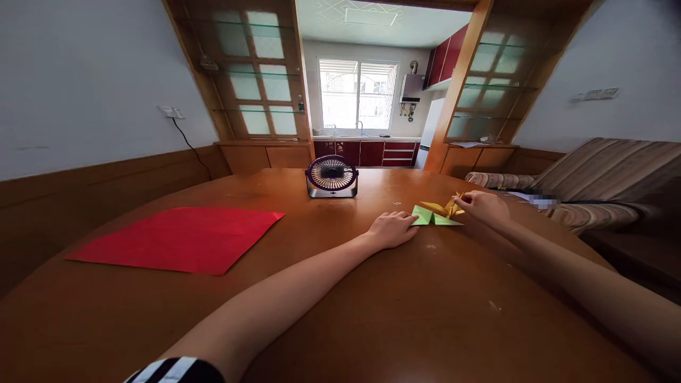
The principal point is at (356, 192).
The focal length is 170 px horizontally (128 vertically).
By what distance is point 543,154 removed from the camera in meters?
1.557

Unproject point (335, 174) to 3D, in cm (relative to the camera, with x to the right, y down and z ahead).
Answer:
(-6.7, -7.6, 54.1)

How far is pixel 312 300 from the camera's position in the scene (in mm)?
211

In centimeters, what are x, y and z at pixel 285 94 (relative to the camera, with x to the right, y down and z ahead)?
(-68.8, -126.3, 164.2)

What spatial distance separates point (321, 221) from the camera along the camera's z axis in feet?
1.363

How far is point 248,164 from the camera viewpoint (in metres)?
1.700

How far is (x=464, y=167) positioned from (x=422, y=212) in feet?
6.201

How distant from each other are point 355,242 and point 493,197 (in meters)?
0.303

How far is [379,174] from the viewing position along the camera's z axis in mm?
3928

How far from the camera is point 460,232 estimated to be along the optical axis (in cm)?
38.3

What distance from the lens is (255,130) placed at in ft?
6.149

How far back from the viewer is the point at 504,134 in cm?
207.1

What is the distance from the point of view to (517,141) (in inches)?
78.63

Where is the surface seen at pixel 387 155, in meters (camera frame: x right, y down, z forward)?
(0.641, -1.014, 3.458)

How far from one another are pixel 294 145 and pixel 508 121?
8.101 ft

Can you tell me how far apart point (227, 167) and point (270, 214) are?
1.828m

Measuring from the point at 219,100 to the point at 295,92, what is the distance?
0.721 m
